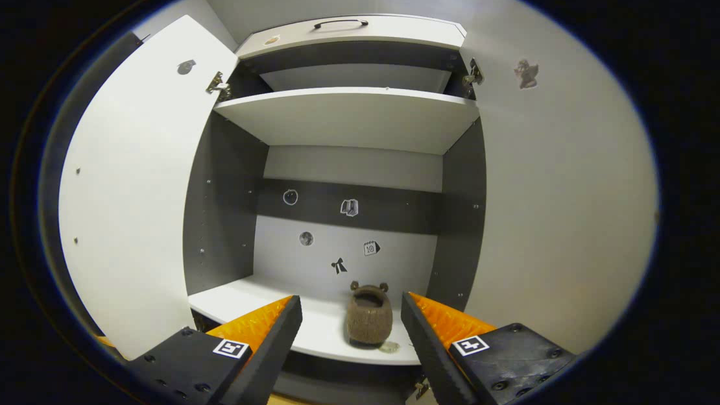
**Question:** How much distance separates the camera from pixel (466, 188) in inches? No need to be exact. Digits only.
**Answer:** 13

**Question:** delta depth pixel (257, 187) vs pixel (401, 77) in inches? No need to be exact. Digits only.
**Answer:** 4

**Question:** How far off is pixel (429, 146) from whoever took this picture in inches? No need to be exact. Digits only.
**Answer:** 18

**Question:** camera to pixel (304, 121) distance pls
[inches] No need to be exact. Digits only.
**Answer:** 16

**Question:** What depth would a depth sensor at the camera report for pixel (384, 141) in inches? No need to be exact. Digits only.
**Answer:** 19

